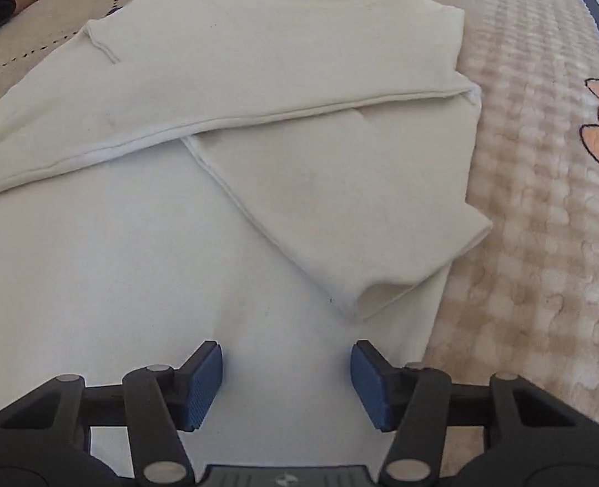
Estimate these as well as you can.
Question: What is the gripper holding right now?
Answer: Nothing; its jaws are open.

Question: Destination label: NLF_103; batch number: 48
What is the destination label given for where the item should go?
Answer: The destination label is NLF_103.

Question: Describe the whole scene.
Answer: A plain off-white garment is laid out with its sleeves folded over the body. Under it is a textured beige and white checked cloth, with part of an orange printed shape at the right edge. Two black gripper jaws with blue-grey tips reach in from the bottom.

Question: Give the 3D distance separating the point at (542, 186) and the cream sweatshirt at (237, 59). Answer in millimetres. Reply in plain English.
Answer: Roughly 212 millimeters.

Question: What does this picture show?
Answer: A cream garment with its sleeves folded across it lies on a beige and white checked fabric, with two dark gripper fingers at the bottom of the view.

